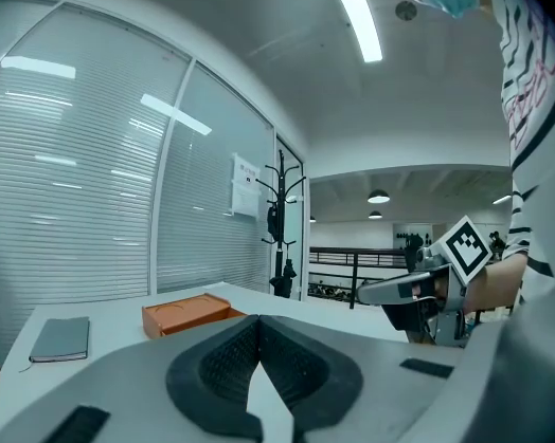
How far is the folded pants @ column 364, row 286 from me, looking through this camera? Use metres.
Not in the image.
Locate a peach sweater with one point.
Peach sweater not visible.
